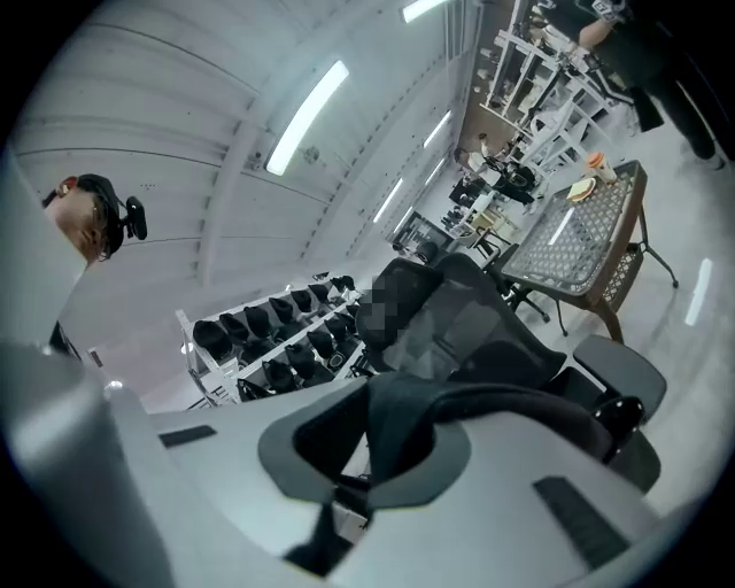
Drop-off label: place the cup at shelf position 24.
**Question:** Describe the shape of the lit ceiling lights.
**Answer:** The ceiling lights are long, narrow rectangles.

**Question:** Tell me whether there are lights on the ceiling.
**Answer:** Yes, there are.

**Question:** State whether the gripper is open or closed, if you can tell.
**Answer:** I can't tell clearly from this view whether the gripper is open or closed.

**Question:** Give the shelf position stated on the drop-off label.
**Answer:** The label gives shelf position 24.

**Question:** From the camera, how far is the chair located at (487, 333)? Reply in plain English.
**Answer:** Maybe 0.48 m.

